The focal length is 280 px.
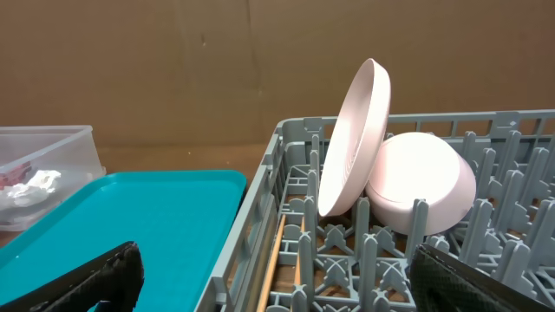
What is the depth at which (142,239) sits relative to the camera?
1.255 ft

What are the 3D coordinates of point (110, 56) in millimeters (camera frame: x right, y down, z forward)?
(-360, -216, 612)

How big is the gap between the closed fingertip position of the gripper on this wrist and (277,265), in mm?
241

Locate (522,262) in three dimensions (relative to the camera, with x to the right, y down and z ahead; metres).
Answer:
(0.183, 0.079, 0.206)

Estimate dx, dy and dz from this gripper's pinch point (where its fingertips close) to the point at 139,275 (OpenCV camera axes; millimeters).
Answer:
(-46, 6, -1)

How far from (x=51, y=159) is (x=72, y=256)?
18.6 centimetres

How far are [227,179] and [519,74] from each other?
1.868 ft

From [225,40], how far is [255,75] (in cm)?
9.1

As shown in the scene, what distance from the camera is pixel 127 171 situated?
0.582 metres

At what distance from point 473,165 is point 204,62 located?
51.7 centimetres

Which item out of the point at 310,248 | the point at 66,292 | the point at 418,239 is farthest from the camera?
the point at 418,239

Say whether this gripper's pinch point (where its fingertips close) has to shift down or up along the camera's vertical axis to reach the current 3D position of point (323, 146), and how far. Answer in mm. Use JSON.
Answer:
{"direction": "up", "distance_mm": 49}

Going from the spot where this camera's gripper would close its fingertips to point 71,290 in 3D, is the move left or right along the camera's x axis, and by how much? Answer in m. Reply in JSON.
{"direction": "left", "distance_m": 0.046}

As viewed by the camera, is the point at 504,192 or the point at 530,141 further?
the point at 530,141

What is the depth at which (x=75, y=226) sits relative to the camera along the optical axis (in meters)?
0.423

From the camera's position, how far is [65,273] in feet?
1.113

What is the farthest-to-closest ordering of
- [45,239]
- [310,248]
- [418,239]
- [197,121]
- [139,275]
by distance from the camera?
[197,121], [45,239], [418,239], [310,248], [139,275]

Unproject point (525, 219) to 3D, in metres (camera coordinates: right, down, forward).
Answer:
(0.293, 0.076, 0.325)

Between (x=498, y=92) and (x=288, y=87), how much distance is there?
403 mm

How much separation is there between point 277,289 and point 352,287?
76 millimetres

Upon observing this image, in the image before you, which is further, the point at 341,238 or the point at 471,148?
the point at 471,148

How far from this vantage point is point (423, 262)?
8.8 cm

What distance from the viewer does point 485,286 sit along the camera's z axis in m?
0.064

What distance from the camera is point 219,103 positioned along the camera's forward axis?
2.041 feet

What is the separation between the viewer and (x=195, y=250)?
1.162ft

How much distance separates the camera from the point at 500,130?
0.419 meters

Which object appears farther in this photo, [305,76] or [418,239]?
[305,76]
